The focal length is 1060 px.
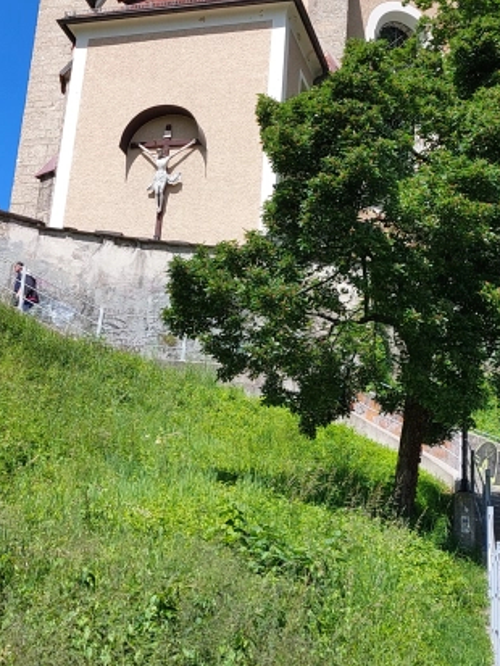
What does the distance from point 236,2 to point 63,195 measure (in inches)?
210

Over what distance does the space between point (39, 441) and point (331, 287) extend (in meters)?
3.97

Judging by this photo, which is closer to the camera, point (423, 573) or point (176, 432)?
point (423, 573)

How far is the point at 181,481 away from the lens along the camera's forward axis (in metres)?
10.6

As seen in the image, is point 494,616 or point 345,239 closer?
point 494,616

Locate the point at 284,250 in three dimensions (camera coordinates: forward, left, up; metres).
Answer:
(12.31, -0.41, 0.96)

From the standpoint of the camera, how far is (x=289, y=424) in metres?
14.5

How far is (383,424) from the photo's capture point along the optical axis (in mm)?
16751

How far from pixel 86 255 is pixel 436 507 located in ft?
26.3

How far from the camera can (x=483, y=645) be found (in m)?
8.67

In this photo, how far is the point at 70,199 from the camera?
22.3m

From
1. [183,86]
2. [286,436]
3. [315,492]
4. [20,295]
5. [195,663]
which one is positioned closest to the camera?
[195,663]

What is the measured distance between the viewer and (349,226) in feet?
38.6

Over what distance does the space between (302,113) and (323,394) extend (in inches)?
131

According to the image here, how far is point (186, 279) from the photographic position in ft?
40.8

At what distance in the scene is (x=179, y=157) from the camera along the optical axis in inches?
840

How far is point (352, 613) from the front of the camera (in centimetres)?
808

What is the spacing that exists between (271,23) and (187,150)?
3045mm

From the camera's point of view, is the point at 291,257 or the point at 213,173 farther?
the point at 213,173

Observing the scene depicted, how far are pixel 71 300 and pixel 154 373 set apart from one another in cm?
325

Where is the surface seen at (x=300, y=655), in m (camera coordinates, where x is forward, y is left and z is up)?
(6.85, -0.33, -2.09)

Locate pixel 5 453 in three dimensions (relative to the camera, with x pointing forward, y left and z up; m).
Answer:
(9.55, 2.19, -1.09)

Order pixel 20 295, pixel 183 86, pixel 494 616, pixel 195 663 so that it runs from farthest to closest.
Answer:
1. pixel 183 86
2. pixel 20 295
3. pixel 494 616
4. pixel 195 663
